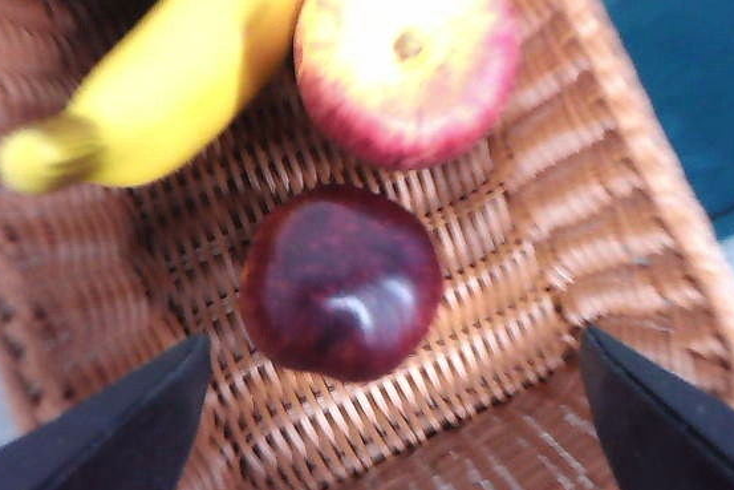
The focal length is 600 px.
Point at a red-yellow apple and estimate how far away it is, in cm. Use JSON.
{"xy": [404, 45], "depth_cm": 17.0}
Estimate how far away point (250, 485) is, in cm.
20.9
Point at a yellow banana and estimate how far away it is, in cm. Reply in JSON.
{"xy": [194, 36], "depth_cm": 18.1}
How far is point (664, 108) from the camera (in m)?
0.257
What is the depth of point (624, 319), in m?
0.209
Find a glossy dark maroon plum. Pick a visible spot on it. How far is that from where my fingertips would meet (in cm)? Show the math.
Where the fingertips would meet: at (402, 347), depth: about 12.3 cm
Glossy dark maroon plum: at (341, 282), depth: about 16.0 cm
Forward = object depth - fingertip depth = 16.0 - 12.3 = 3.7 cm
Right of the fingertips: about -1.6 cm
Down from the fingertips: about -0.8 cm
Straight-line distance = sqrt(forward^2 + right^2 + down^2) = sqrt(3.7^2 + (-1.6)^2 + (-0.8)^2) = 4.1 cm
